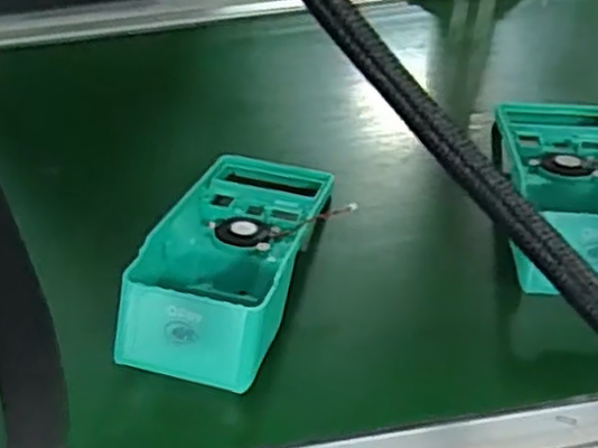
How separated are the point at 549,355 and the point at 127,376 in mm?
237

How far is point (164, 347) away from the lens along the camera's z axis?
1.324 ft

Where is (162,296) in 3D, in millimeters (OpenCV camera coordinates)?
(-71, 38, 400)

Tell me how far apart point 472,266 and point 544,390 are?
4.19 inches

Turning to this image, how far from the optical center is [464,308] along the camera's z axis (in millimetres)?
470

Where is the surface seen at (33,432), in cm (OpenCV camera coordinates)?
(-9.3, 7.3, 26.2)

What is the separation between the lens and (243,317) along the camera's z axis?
398 mm

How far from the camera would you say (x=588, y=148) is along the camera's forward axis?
1.766 feet

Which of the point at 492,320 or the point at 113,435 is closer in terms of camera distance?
the point at 113,435

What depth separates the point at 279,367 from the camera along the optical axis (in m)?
0.429

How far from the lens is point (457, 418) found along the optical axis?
16.12 inches

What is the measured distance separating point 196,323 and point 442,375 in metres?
0.141

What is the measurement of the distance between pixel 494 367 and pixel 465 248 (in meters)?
0.112

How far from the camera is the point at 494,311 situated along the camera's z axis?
0.466m

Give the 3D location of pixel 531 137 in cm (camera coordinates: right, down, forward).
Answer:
(15.6, -5.6, 54.6)

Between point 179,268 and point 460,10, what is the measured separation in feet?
1.306

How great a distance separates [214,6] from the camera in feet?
2.292

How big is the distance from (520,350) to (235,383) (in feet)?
0.541

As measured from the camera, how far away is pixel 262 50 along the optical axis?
704 mm

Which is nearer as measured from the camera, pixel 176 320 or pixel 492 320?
pixel 176 320
